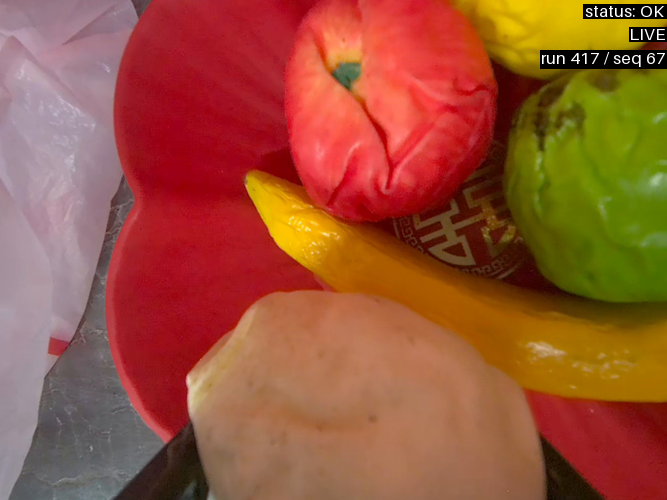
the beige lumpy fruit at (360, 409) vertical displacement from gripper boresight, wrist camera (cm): up 2.8
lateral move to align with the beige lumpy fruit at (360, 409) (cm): right 0.3
